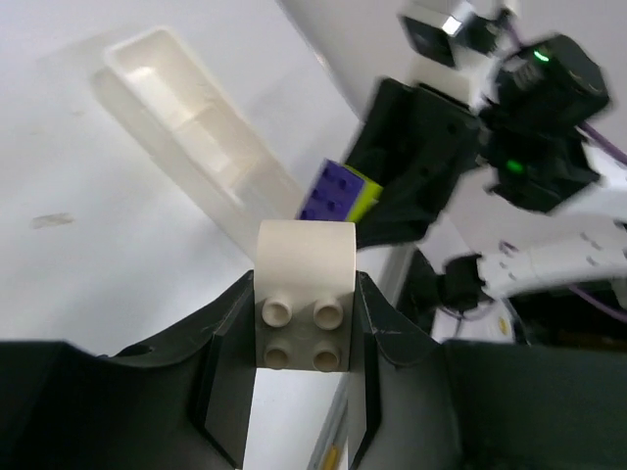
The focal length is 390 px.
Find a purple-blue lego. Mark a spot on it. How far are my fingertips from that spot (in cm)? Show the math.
Where the fingertips would meet: pixel (297, 281), depth ≈ 14.9 cm
Purple-blue lego: pixel (334, 195), depth ≈ 26.0 cm
Forward = object depth - fingertip depth = 26.0 - 14.9 = 11.1 cm
Right of the fingertips ≈ 2.0 cm
Down from the fingertips ≈ -4.6 cm
Straight-line distance = √(forward² + right² + down²) = √(11.1² + 2.0² + (-4.6)²) = 12.2 cm
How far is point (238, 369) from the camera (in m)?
0.104
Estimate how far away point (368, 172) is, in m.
0.288
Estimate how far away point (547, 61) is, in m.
0.260
